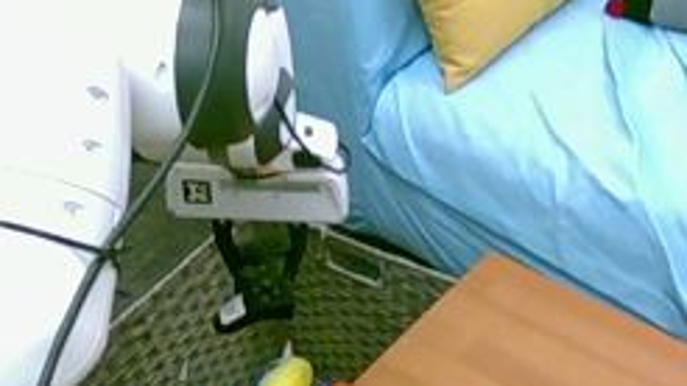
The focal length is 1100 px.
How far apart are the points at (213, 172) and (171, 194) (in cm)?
5.8
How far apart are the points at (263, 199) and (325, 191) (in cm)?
7.0
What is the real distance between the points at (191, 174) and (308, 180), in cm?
12.7
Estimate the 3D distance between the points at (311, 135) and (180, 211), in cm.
17.5
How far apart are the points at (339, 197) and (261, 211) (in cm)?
9.2
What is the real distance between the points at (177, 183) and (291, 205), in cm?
12.5
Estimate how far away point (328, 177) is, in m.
1.181
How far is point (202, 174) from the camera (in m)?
1.187
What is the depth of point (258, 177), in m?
1.176
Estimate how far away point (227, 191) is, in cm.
120.2
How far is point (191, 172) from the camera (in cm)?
118.4
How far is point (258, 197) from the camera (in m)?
1.207
